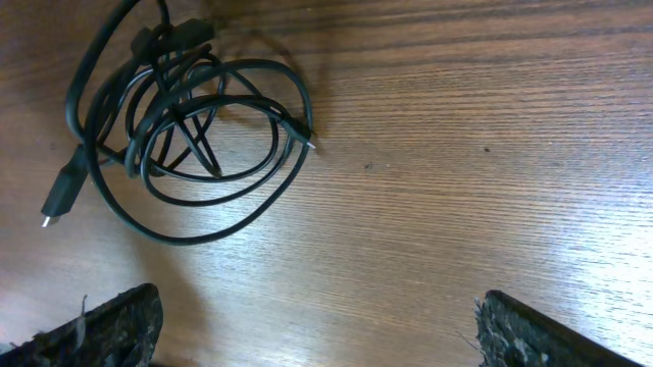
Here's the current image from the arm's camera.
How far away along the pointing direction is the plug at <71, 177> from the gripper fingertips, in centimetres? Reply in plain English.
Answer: Looking down the gripper's axis, the fingertips are behind the plug at <71, 177> by 5.9 centimetres.
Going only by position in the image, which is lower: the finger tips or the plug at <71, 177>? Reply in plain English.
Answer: The finger tips are lower in the image.
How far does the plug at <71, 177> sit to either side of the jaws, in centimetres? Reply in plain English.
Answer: The lateral shift required before the jaws line up with the plug at <71, 177> is 11.1 centimetres left.
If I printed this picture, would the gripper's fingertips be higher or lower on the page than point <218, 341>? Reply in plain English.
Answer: In the picture, the gripper's fingertips appear higher than point <218, 341>.
